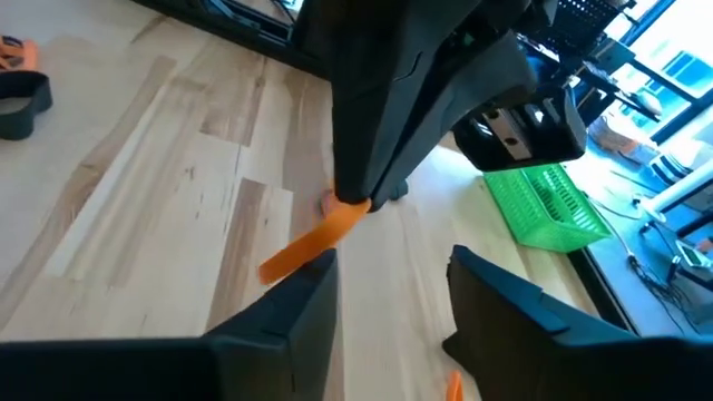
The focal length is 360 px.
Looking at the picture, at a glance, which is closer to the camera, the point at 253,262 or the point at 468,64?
the point at 468,64

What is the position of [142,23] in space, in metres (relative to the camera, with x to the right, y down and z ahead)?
(-0.233, -0.186, 0.378)

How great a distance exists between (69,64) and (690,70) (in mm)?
5043

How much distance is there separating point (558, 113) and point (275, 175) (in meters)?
0.231

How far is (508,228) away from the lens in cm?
44.0

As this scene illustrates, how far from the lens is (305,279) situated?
0.263ft

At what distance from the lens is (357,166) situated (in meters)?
0.106

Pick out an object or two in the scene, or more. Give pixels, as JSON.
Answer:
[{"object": "orange band", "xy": [314, 236]}]

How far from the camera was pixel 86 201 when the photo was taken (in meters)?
0.227

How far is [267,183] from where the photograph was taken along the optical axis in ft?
1.012

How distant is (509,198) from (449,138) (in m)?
0.135

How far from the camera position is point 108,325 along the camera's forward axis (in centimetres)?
18.9

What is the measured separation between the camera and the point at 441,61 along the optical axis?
0.419 ft

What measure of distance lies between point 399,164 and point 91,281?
0.192 metres

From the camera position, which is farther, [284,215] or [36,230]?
[284,215]

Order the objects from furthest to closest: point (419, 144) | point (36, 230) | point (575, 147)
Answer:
point (36, 230)
point (575, 147)
point (419, 144)

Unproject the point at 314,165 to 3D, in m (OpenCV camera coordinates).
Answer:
(-0.047, -0.034, 0.353)

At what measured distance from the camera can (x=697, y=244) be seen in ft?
9.616
